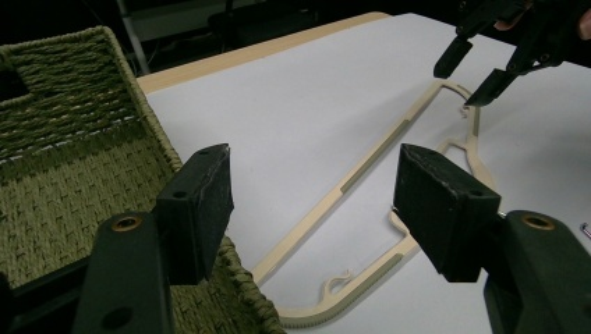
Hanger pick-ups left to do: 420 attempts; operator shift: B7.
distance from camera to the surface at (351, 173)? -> 12.5 in
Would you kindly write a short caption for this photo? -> Black gripper fingers reach over a hanger beside a green woven basket.
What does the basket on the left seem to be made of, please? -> It seems to be made of woven, rope-like plant fibre.
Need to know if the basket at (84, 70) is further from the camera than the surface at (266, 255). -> Yep
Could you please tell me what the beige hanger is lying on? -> The beige hanger is lying on a white tabletop.
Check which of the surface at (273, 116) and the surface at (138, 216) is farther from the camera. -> The surface at (273, 116)
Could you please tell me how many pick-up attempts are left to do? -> 420 attempts
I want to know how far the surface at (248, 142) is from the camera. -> 14.3 in
